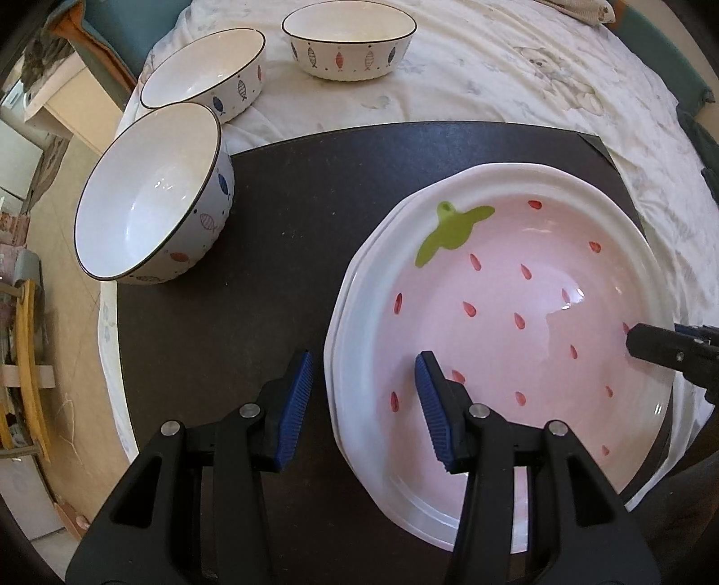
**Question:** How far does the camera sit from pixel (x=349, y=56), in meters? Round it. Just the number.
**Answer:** 0.15

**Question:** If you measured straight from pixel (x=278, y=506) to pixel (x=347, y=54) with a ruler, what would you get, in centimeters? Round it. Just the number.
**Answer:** 30

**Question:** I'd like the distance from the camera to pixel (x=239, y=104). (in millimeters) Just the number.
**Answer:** 160

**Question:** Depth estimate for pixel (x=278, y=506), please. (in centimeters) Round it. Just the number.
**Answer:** 12

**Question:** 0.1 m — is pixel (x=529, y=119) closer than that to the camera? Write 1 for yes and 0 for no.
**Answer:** 0

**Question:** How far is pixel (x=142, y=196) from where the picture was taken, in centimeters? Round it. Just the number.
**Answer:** 14

